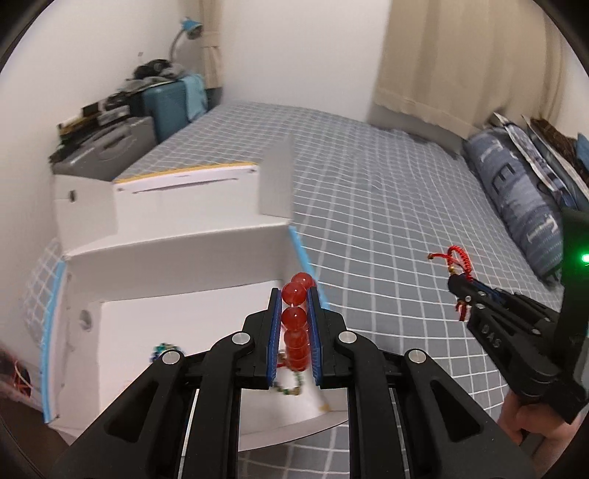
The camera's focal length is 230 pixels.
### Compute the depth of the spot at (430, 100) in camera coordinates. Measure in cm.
76.1 cm.

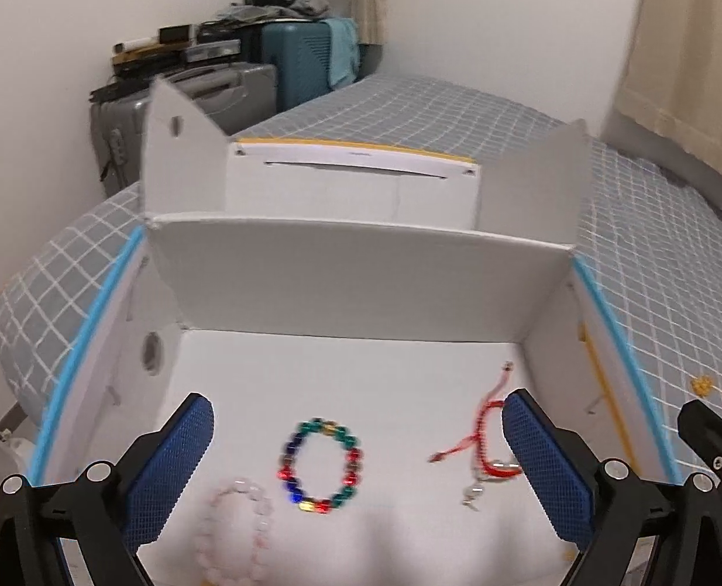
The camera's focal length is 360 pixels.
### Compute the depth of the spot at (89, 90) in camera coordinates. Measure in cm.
56.6 cm.

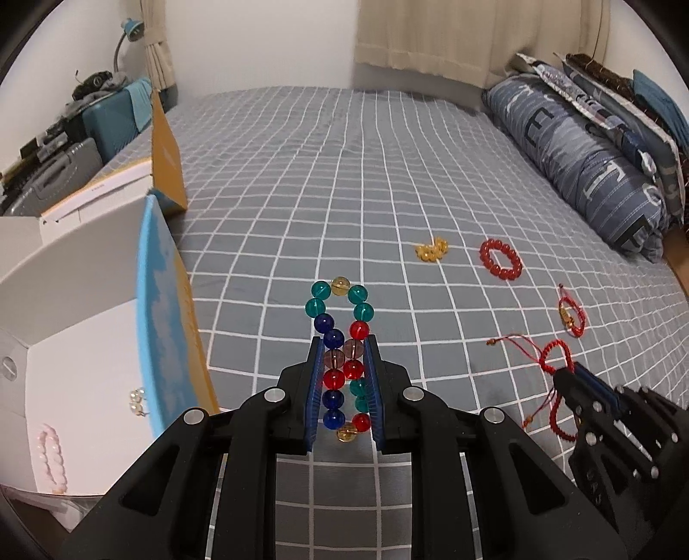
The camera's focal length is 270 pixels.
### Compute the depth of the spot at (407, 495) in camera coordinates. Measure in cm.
15.0 cm.

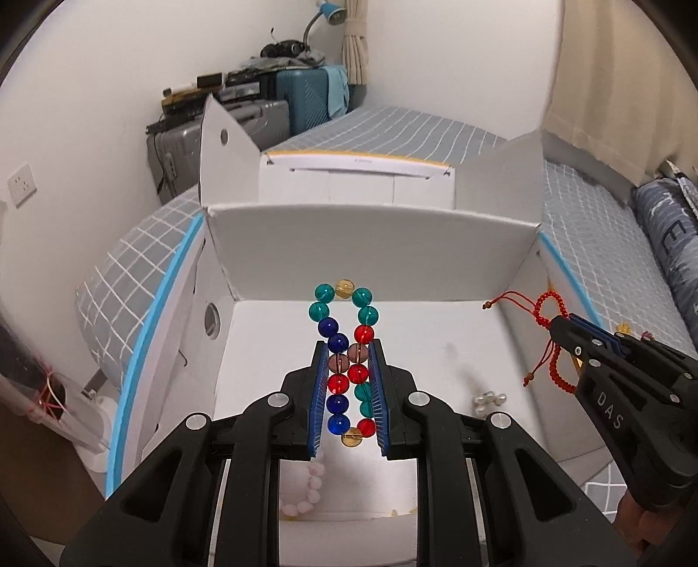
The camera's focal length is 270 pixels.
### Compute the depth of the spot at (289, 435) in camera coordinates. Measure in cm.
6.6 cm.

